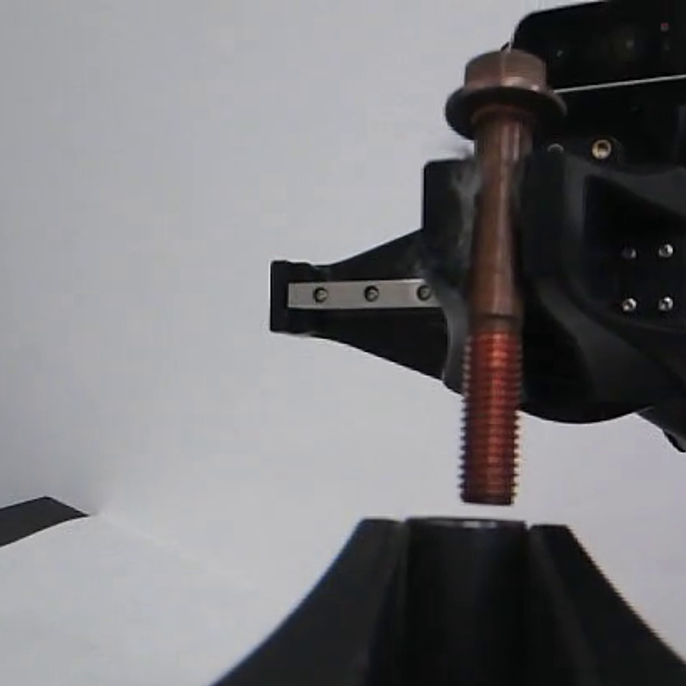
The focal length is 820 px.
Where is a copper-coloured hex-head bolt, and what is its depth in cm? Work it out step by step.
Location: (504, 99)
Edge pixels: (505, 50), (505, 504)
Apparent span = 504 - 50 = 454 px
Actual span: about 7.4 cm
Distance from the camera = focal length * actual span / apparent span = 820 * 7.4 / 454 = 13.4 cm
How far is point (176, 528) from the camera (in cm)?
82.9
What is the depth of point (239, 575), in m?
0.81
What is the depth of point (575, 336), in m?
0.16
